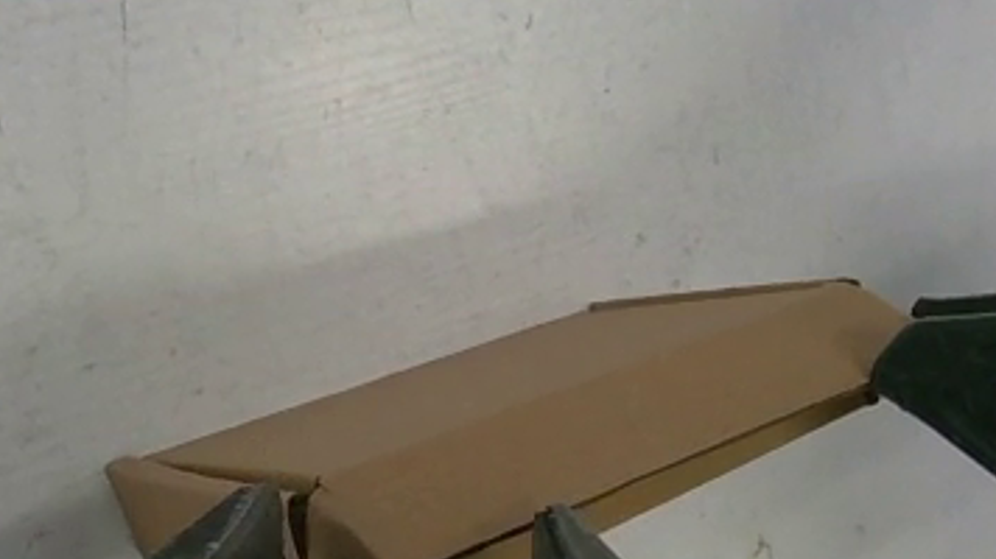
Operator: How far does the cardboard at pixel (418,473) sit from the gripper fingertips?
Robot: About 0.017 meters.
